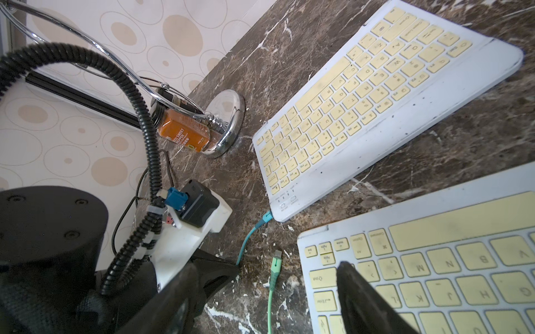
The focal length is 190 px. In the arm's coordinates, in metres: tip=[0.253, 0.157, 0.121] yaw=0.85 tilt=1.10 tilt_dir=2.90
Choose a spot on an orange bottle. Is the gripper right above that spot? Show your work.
Orange bottle: at (185, 135)
Going straight down, the gripper lands at: (349, 268)
Gap right in the picture: about -0.238 m
Gap up in the picture: about 0.204 m
Picture right, in the arm's axes = (cos(yaw), sin(yaw)) = (cos(0.85), sin(0.85)) = (0.660, 0.751)
Picture up, in the arm's axes = (-sin(yaw), cos(yaw)) = (-0.751, 0.660)
Move = gap right * picture right + gap up * picture up = -0.238 * (0.660, 0.751) + 0.204 * (-0.751, 0.660) = (-0.310, -0.044) m
Goal = tip + move = (0.253, 0.157) + (-0.310, -0.044) = (-0.057, 0.113) m
Distance to move = sqrt((-0.310)^2 + (-0.044)^2) = 0.313 m
Lined up (within 0.02 m)? 0.313 >= 0.02, so no
